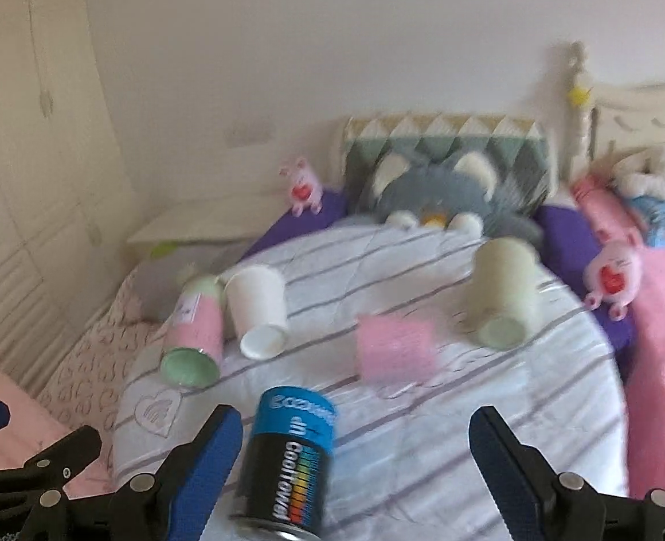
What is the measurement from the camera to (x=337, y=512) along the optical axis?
21.2 cm

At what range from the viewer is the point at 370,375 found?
0.939 feet

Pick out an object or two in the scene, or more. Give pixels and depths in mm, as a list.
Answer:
- blue-and-black can [288, 476]: 192 mm
- striped tabletop [446, 528]: 183 mm

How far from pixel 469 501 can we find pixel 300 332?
25.1cm

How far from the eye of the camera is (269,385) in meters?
0.33

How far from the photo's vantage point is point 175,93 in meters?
1.44

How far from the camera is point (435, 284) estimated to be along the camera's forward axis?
0.42 m

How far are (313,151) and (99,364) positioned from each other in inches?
45.97

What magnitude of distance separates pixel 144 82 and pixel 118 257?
39.38 inches

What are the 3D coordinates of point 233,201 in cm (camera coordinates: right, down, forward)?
(-46.5, -33.4, 161.1)

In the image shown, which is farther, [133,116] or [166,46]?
[133,116]

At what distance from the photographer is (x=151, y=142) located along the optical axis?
164.5 cm

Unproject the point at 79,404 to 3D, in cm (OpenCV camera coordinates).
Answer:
(-87.7, 41.5, 92.1)

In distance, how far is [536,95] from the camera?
941 mm

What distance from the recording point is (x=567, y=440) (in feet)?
0.70

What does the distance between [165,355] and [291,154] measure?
1253 millimetres

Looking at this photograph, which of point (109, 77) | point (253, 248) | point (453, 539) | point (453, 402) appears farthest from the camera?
point (109, 77)

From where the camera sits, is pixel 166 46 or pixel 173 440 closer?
pixel 173 440
